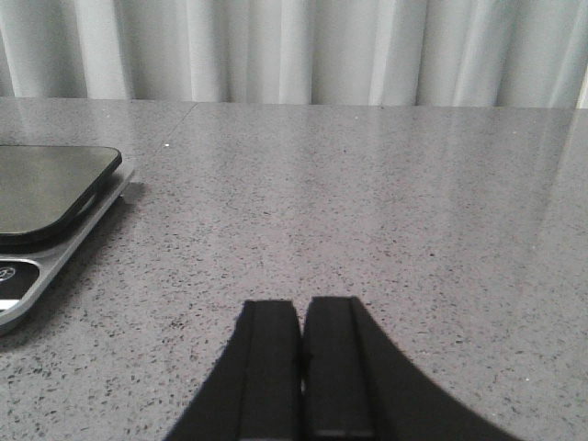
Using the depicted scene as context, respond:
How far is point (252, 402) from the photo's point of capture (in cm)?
7.4

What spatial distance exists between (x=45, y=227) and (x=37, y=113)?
1.454ft

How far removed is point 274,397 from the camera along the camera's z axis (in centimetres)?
7.5

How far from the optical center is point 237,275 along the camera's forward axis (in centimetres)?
27.9

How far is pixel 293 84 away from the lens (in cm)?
66.5

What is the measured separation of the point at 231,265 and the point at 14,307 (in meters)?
0.118

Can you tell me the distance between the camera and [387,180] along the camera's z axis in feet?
1.366

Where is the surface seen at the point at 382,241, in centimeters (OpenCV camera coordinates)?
(6.0, 2.1, 31.9)

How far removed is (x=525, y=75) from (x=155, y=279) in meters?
0.620

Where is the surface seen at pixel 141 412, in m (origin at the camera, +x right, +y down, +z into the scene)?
(-0.066, 0.085, 0.190)

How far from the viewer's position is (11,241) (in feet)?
0.832

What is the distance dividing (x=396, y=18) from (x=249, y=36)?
0.690 ft

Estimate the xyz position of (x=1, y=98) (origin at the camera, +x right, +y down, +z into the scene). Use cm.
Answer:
(-45.8, -17.4, 70.1)

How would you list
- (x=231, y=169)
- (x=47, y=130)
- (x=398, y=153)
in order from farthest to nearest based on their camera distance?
(x=47, y=130)
(x=398, y=153)
(x=231, y=169)

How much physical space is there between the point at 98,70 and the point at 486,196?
0.590m

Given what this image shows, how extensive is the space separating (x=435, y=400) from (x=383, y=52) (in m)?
0.634

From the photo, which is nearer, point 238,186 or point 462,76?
point 238,186

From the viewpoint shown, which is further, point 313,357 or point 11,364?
point 11,364

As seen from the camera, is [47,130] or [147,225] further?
[47,130]

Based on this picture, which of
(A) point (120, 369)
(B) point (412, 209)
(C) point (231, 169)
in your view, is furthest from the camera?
(C) point (231, 169)

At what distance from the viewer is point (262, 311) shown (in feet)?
0.345

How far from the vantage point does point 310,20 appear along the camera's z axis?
2.054 feet

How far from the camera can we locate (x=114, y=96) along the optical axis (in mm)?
704
